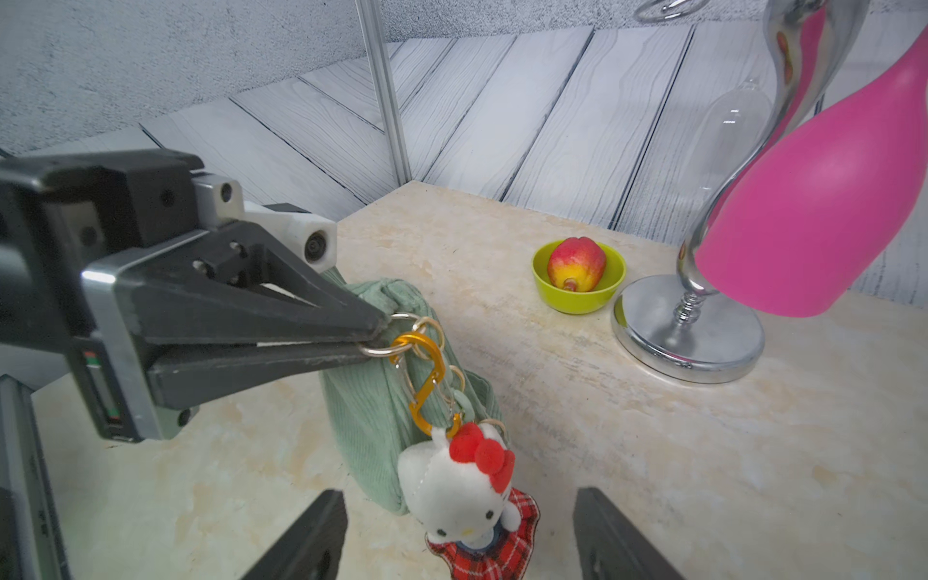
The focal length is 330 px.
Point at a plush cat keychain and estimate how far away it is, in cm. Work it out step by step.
Pixel: (478, 518)
Edge pixels: (425, 526), (512, 488)
Apparent size = sqrt((512 - 425)**2 + (526 - 488)**2) = 95 px
True size ~ 4.1 cm
Depth = focal length * true size / apparent size = 330 * 4.1 / 95 = 14.2 cm
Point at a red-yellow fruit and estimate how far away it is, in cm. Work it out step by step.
Pixel: (578, 258)
Edge pixels: (550, 257), (603, 270)
Apparent size = sqrt((603 - 550)**2 + (270 - 257)**2) = 55 px
True size ~ 6.2 cm
Depth = focal length * true size / apparent size = 330 * 6.2 / 55 = 37.2 cm
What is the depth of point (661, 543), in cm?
23.6
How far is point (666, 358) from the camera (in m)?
0.329
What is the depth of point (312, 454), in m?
0.306
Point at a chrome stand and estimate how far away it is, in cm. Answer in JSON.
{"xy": [684, 329], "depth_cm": 34.2}
